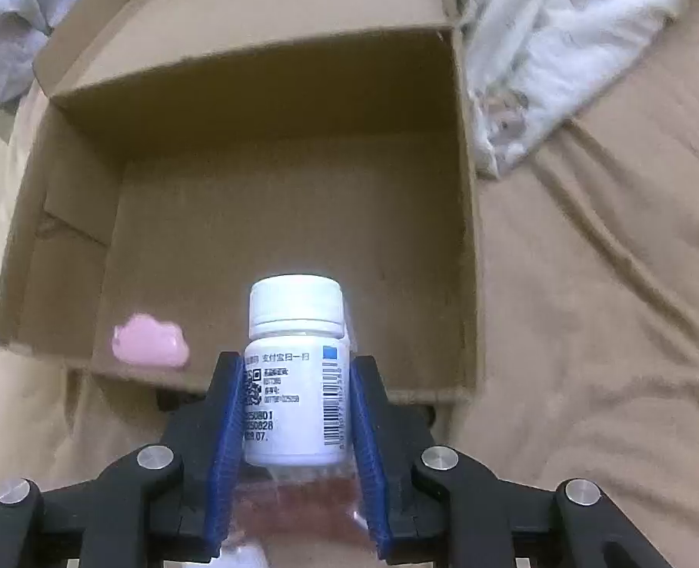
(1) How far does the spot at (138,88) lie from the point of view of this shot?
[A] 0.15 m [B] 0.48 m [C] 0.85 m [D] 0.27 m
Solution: D
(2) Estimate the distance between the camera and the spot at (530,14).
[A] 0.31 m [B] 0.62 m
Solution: A
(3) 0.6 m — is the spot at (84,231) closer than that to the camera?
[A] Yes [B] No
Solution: A
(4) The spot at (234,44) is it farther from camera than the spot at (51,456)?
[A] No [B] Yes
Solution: A
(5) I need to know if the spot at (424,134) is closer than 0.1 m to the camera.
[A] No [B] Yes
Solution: A
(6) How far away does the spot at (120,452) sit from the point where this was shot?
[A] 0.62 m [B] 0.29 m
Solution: B
